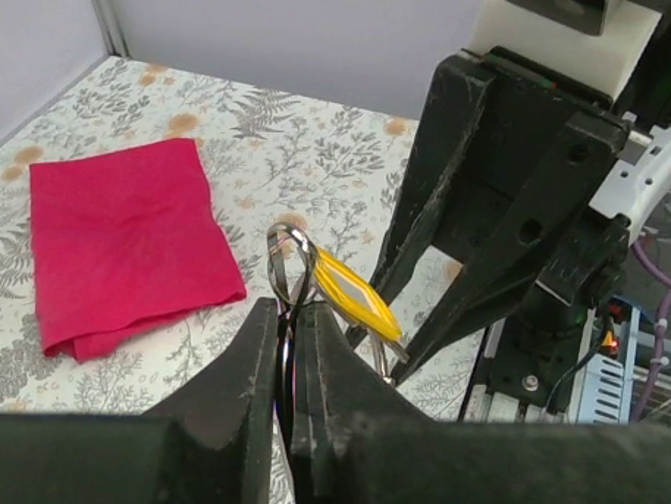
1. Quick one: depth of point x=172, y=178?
70.6 centimeters
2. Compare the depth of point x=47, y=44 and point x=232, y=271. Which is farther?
Point x=47, y=44
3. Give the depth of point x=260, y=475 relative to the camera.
6.2 centimeters
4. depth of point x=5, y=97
80.4 centimeters
